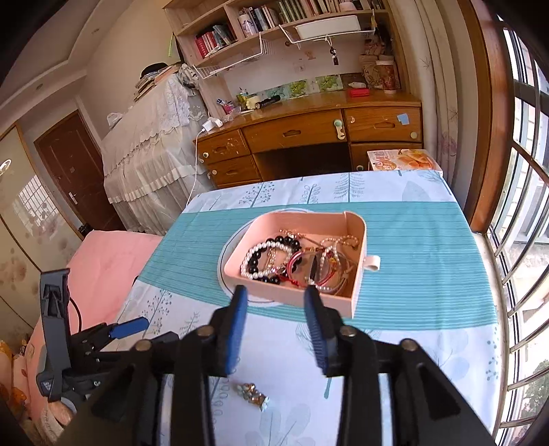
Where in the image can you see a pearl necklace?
[338,245]

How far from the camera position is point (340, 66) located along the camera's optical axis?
912mm

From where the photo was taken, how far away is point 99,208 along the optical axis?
236.2 cm

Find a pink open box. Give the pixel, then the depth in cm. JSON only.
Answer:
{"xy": [302, 220], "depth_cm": 32.0}

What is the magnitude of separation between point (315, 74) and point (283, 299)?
1359 millimetres

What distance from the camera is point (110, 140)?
4.764ft

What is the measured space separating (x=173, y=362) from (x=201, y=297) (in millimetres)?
272

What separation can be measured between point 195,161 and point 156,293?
107.3 cm

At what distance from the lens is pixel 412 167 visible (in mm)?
530

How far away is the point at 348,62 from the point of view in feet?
2.87

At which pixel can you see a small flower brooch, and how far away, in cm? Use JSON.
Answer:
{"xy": [252, 395], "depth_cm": 17.8}

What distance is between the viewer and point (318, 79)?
103.7 cm

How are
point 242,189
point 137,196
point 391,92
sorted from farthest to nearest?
point 137,196, point 391,92, point 242,189

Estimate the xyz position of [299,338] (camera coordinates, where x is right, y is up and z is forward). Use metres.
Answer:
(0.028, -0.120, 0.224)

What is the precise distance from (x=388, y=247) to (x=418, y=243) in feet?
0.16

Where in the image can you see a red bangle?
(302, 264)

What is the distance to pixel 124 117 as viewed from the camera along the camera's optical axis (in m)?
1.25

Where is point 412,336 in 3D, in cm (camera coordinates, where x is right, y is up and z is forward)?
(15.1, -11.0, 17.6)

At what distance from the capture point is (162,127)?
108.0cm

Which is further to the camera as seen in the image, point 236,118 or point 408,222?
point 236,118

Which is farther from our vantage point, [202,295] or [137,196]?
[137,196]

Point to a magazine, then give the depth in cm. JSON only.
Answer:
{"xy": [405, 160], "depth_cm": 57.2}
